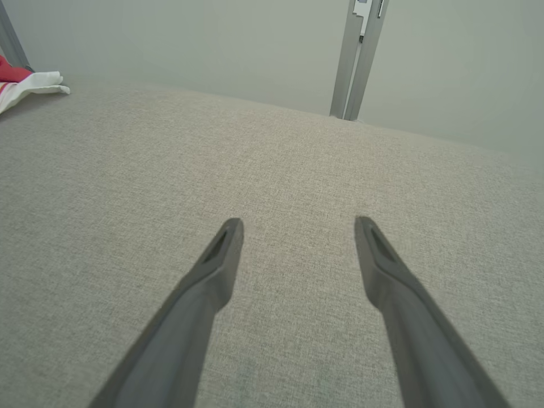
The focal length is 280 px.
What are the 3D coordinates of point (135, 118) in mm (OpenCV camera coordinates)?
(-180, -113, 374)

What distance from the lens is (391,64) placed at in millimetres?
613

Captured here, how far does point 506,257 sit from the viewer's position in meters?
0.234

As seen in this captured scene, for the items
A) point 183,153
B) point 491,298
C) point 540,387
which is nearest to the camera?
point 540,387

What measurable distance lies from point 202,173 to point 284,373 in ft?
0.653

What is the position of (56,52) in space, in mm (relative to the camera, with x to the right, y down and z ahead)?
(-647, -456, 841)

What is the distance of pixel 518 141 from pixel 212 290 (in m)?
0.837

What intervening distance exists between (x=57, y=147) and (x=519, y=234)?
0.495m

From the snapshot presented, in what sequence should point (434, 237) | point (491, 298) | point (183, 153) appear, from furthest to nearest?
point (183, 153)
point (434, 237)
point (491, 298)

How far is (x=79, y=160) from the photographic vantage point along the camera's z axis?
302 millimetres

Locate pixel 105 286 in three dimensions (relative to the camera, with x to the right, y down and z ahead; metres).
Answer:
(-0.119, 0.059, 0.204)

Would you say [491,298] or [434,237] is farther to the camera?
[434,237]

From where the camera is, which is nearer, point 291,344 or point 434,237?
point 291,344

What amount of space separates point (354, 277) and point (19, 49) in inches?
47.45

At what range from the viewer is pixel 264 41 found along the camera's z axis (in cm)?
65.8

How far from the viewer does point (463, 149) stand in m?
0.390

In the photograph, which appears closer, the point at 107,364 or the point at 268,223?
the point at 107,364

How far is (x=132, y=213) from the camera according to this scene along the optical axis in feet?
0.819

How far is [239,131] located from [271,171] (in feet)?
0.314

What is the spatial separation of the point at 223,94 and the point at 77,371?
72.6cm

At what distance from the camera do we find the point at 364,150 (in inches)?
13.79

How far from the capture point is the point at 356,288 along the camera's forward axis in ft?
0.676

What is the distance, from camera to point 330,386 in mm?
166
